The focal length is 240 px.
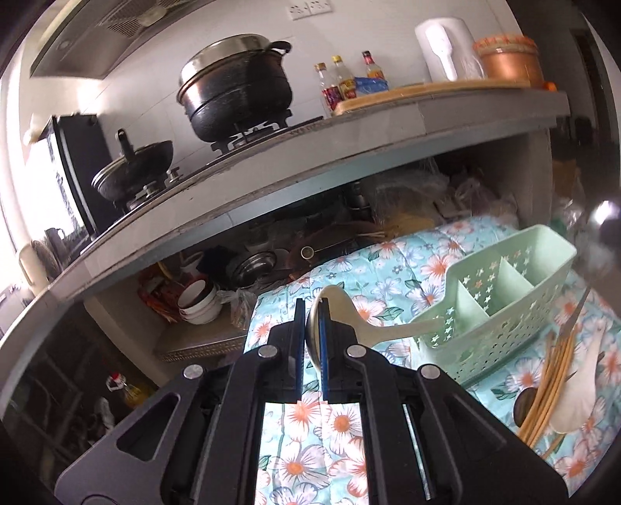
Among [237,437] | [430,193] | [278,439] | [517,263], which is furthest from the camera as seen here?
[430,193]

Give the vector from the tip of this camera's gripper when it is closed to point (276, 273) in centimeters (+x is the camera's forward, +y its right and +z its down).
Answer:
(46.1, -9.0, 3.1)

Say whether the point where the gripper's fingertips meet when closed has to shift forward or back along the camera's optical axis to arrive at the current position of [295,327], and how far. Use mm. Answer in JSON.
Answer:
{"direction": "back", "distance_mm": 33}

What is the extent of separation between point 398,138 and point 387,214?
29.2cm

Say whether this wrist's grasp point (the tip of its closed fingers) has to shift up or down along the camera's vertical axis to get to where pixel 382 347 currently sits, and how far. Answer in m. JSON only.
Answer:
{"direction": "down", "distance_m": 0.093}

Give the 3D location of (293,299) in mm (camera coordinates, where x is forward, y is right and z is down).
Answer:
(436, -35, 97)

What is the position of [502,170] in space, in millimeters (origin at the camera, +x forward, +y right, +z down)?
(551, 607, -245)

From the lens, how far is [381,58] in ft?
2.321

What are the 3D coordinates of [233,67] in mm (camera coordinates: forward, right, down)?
(380, -166, -382)

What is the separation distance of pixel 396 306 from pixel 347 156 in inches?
9.42

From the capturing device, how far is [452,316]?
0.199 meters

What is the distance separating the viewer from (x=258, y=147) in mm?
337

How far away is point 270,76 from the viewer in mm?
432

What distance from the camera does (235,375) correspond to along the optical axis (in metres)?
0.065

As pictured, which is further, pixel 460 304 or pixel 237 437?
pixel 460 304

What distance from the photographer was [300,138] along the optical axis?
1.098ft

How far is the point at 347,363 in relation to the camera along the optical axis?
76mm

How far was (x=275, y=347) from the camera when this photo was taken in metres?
0.080

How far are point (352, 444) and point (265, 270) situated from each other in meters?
0.586

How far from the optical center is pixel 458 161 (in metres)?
0.774

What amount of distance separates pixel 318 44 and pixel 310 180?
741 mm

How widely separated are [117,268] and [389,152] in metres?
0.613

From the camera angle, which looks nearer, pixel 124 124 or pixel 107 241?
pixel 107 241

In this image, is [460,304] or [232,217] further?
[232,217]

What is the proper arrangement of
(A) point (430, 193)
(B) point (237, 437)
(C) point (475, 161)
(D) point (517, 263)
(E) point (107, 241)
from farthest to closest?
(C) point (475, 161) → (A) point (430, 193) → (E) point (107, 241) → (D) point (517, 263) → (B) point (237, 437)

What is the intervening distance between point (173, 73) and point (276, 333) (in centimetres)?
112.4

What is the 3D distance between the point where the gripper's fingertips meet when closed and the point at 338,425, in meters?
0.174
